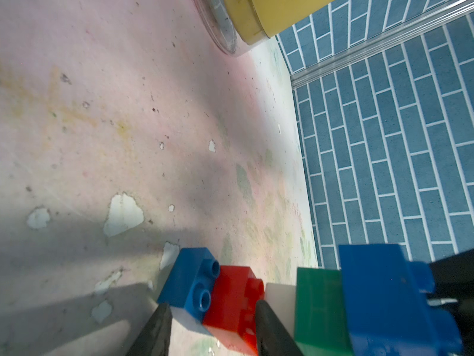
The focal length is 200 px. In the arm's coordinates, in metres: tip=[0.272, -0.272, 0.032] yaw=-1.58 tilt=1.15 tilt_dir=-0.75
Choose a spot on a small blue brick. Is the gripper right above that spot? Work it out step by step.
Small blue brick: at (189, 284)
Spot straight below the gripper: (212, 304)
Offset right in the picture ≈ -0.008 m
Offset up in the picture ≈ 0.008 m
Picture right, in the arm's axes = (cos(yaw), sin(yaw)) = (cos(-1.58), sin(-1.58)) = (-0.009, -1.000)
Picture up, in the arm's axes = (-sin(yaw), cos(yaw)) = (1.000, -0.009)
Move = offset right × picture right + offset up × picture up = -0.008 × (-0.009, -1.000) + 0.008 × (1.000, -0.009) = (0.008, 0.008) m
Goal = tip + move = (0.272, -0.272) + (0.008, 0.008) = (0.280, -0.264) m
Distance to move = √(0.008² + 0.008²) = 0.011 m
Lined up (within 0.02 m)? 0.011 < 0.02, so yes
